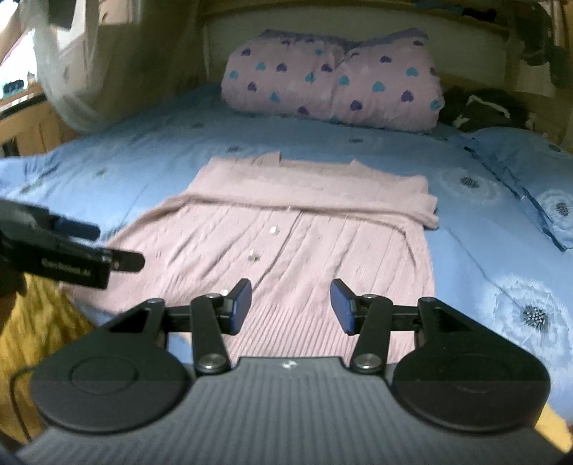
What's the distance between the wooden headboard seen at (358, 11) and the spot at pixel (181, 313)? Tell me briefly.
~162.2 cm
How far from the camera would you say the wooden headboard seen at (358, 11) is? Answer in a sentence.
It's roughly 110.0 cm from the lens.
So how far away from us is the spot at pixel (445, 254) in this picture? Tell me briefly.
31.5 cm.
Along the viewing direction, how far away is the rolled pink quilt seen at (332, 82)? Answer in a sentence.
It's roughly 83.6 cm from the lens.
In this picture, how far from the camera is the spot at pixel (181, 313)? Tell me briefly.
Close to 8.6 cm.
